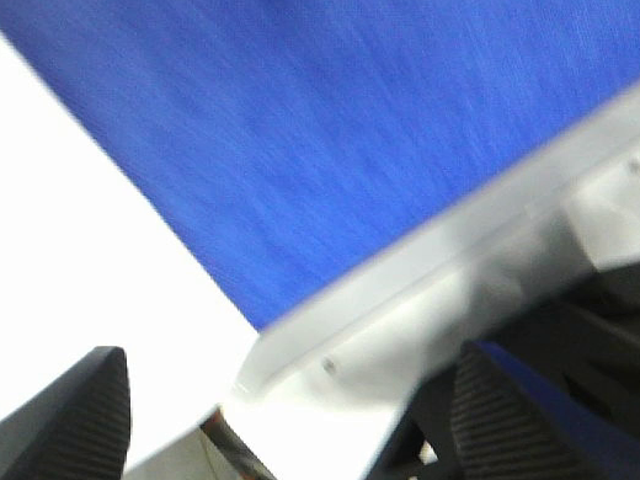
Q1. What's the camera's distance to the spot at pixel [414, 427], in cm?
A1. 47.1 cm

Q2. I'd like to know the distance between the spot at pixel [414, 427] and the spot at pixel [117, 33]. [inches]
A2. 15.0 in

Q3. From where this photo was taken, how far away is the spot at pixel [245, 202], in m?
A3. 0.216 m

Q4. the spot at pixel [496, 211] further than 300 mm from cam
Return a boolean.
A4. true

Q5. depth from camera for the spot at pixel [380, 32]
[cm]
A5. 20.0 cm

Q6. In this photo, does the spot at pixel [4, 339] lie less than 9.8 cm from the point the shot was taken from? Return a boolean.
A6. false

